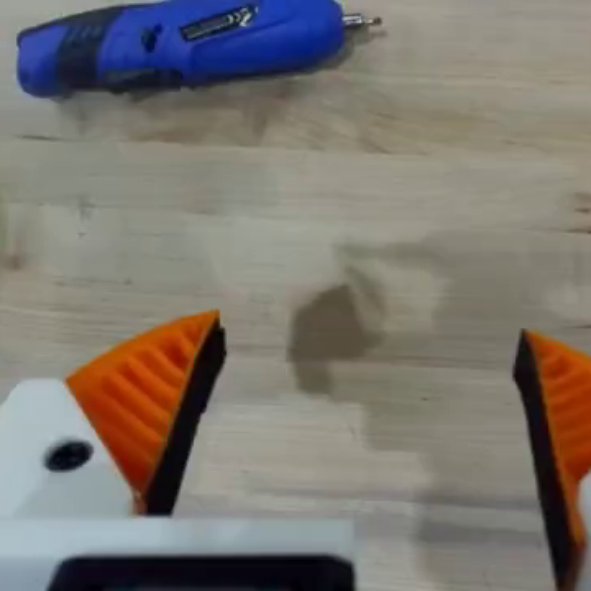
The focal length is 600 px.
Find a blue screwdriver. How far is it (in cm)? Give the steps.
Pixel: (176, 43)
Edge pixels: (18, 58), (366, 27)
Size in the image = sqrt((366 - 18)^2 + (58 - 27)^2) = 349 px
True size: about 22.0 cm
Distance from the camera = focal length * true size / size in the image = 600 * 22.0 / 349 = 37.8 cm
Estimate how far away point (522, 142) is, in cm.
39.1
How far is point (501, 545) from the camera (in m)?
0.387
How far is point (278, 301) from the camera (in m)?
0.396
